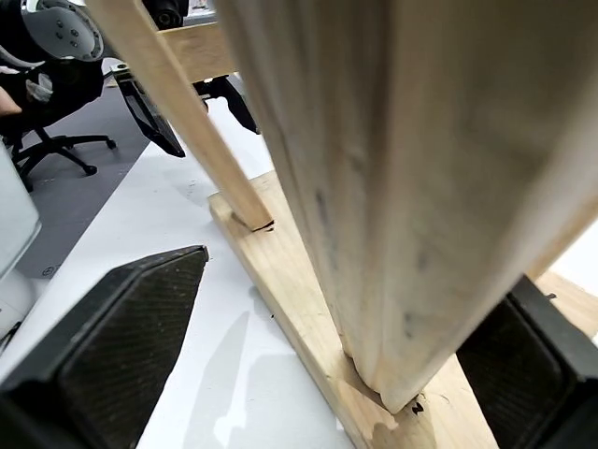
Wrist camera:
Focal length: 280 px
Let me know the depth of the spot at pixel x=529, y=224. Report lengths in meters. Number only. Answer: 0.033
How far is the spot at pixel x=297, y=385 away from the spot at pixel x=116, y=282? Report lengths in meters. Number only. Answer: 0.115
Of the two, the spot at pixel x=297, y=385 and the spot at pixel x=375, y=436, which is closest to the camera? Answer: spot at pixel x=375, y=436
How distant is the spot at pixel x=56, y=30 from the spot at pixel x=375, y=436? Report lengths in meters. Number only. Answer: 0.423
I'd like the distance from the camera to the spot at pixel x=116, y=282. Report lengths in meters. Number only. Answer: 0.064
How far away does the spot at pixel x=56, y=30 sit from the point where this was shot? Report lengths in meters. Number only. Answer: 0.271
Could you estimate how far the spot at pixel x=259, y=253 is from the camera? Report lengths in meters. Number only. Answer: 0.191
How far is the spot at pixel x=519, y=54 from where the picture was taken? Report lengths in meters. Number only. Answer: 0.026
